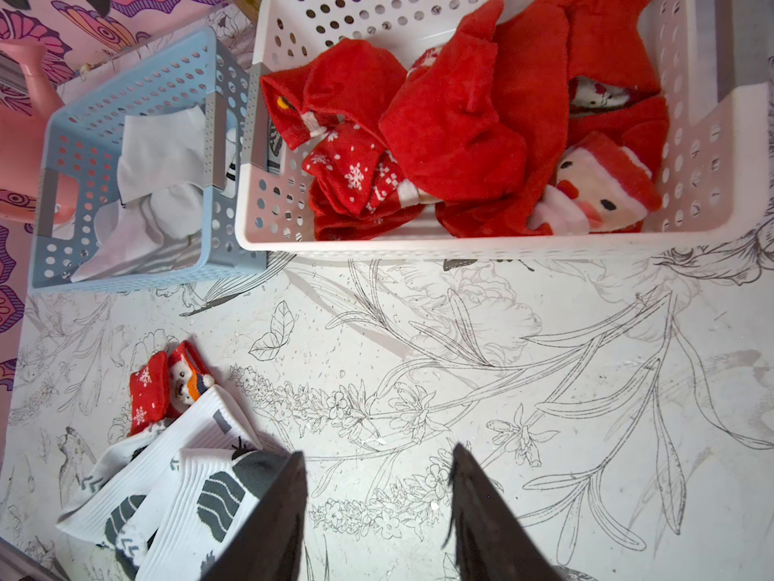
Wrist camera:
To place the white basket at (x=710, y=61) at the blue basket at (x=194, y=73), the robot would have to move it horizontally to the left in the image.
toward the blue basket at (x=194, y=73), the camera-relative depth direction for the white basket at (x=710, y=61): farther
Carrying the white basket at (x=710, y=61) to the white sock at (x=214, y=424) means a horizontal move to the left in the frame.
